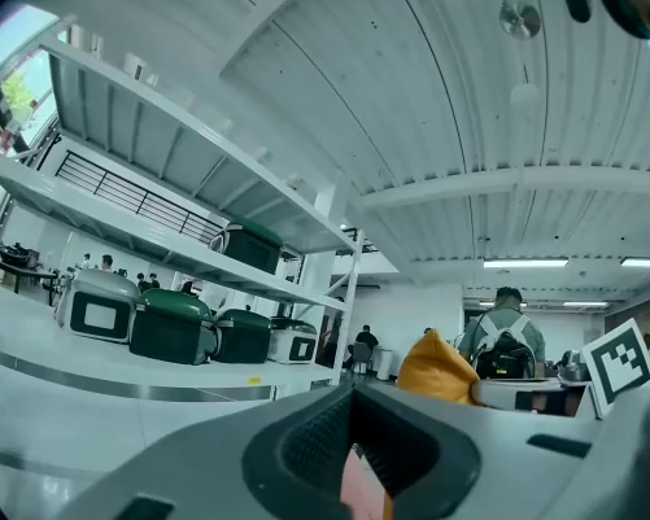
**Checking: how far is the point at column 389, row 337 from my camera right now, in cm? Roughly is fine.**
around 402 cm

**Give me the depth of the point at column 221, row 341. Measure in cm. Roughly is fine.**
around 77 cm

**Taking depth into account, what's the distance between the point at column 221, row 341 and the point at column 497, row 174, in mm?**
around 2332 mm

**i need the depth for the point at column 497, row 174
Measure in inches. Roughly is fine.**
around 51 in

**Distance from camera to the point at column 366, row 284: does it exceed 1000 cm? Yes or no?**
no

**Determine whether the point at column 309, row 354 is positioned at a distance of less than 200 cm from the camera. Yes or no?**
yes

